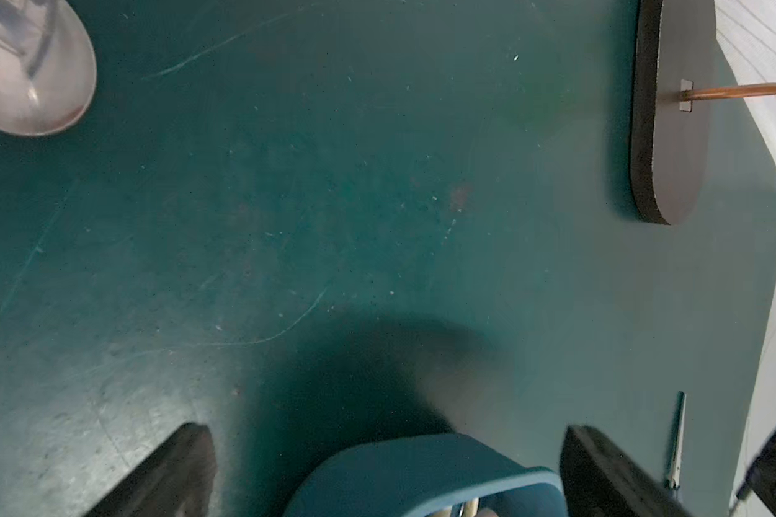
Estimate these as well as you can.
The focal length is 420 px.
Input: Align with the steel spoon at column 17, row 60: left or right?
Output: left
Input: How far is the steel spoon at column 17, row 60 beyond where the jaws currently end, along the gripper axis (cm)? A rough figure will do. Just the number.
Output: 6
